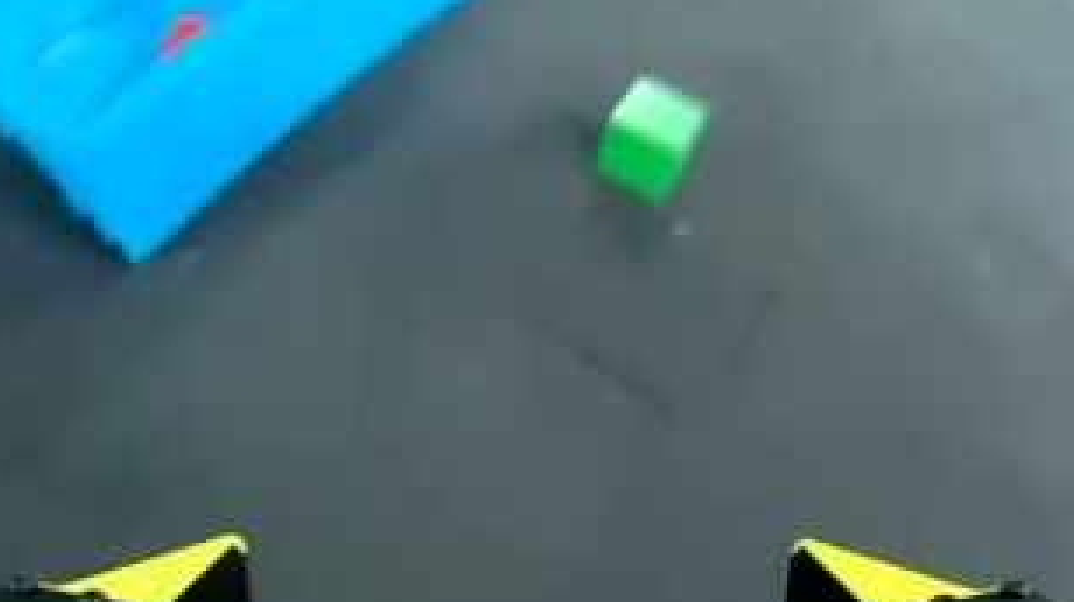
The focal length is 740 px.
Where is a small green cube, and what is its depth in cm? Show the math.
Pixel: (652, 131)
Edges: (626, 186), (675, 89)
Size in the image = sqrt((675 - 626)^2 + (186 - 89)^2) = 109 px
Real size ≈ 4.3 cm
Distance = focal length * real size / size in the image = 740 * 4.3 / 109 = 29.2 cm
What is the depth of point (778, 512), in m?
0.222
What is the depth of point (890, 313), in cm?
27.0
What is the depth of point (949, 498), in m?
0.229
